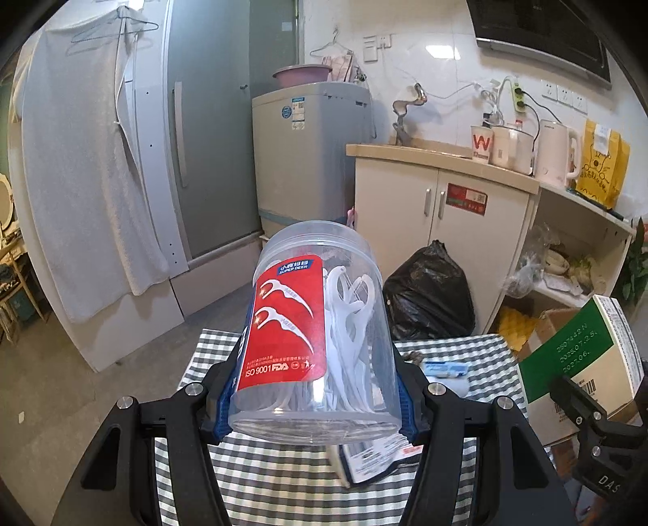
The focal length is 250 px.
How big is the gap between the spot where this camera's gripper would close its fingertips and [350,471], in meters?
0.18

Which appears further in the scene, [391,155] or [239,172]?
[239,172]

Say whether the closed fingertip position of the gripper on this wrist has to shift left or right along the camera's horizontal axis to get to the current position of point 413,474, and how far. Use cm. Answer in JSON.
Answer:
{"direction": "right", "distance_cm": 11.8}

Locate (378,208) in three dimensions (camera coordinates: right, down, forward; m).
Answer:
(0.257, -0.277, 0.956)

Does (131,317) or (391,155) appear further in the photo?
(131,317)

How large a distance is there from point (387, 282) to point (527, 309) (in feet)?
2.59

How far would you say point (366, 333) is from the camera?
0.08m

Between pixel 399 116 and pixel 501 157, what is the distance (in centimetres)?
56.2

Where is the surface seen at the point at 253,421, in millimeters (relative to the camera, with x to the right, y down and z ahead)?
(-19, 44, 65)

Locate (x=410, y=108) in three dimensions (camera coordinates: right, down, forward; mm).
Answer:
(488, -867, 991)

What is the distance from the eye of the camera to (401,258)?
980 millimetres

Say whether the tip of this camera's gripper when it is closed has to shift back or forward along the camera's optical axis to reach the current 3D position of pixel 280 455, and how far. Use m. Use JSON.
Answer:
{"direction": "forward", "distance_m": 0.118}

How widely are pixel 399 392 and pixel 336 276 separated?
49 mm

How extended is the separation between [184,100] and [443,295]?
1337 mm

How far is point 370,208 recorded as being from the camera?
982 mm

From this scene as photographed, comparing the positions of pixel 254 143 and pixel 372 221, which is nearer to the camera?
pixel 372 221

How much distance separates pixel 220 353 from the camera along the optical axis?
0.38 meters

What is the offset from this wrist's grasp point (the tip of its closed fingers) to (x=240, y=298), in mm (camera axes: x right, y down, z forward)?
(-420, 82, 1251)

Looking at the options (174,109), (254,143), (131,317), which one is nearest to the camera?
(174,109)

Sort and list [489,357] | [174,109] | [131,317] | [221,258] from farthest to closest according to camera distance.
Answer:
1. [221,258]
2. [131,317]
3. [174,109]
4. [489,357]

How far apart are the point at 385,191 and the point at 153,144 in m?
0.99

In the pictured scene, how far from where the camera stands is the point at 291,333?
77 mm

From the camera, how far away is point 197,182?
1039 millimetres

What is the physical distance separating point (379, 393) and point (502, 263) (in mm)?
888

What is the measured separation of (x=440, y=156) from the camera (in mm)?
683

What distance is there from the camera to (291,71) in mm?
896

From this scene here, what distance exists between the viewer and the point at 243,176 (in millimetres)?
1210
